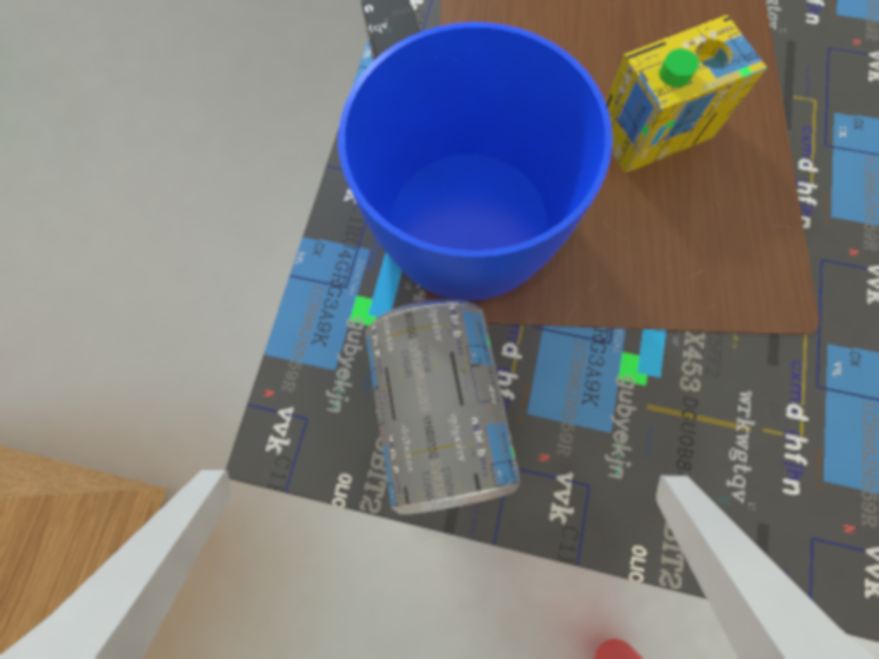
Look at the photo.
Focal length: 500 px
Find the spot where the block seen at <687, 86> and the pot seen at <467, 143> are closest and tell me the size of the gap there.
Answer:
5.2cm
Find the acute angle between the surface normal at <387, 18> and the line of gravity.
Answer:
0°
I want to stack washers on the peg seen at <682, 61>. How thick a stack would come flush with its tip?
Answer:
1.0cm
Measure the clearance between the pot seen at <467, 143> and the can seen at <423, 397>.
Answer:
0.9cm
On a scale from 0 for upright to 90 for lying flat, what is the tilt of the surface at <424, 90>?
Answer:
5°
